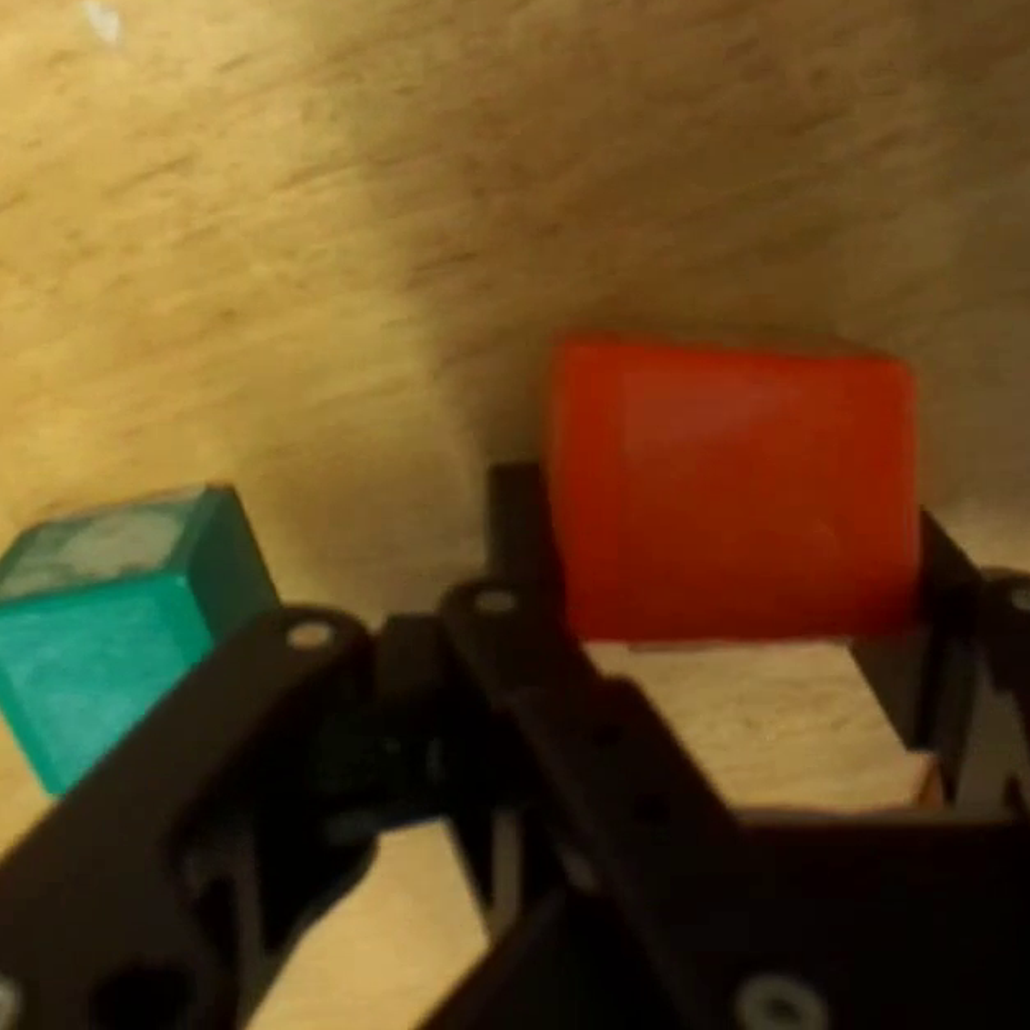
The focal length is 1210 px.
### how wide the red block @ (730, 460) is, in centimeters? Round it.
~4 cm.

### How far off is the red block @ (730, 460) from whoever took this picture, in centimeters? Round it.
~14 cm.

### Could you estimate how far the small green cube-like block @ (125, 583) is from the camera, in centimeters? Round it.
~15 cm.

